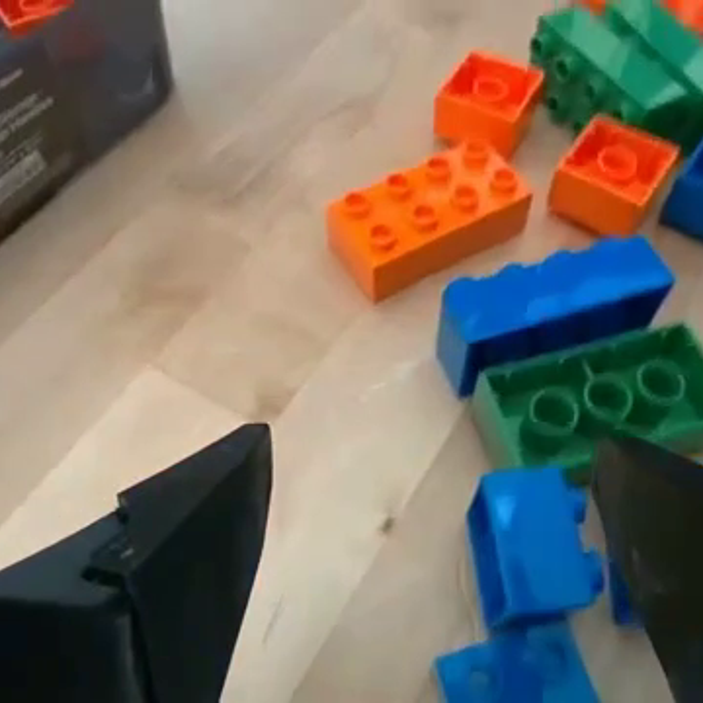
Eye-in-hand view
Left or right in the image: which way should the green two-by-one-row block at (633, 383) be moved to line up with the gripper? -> left
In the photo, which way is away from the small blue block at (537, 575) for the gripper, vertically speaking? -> up
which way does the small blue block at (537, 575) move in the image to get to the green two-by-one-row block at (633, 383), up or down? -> up
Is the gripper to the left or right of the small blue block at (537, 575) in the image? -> left
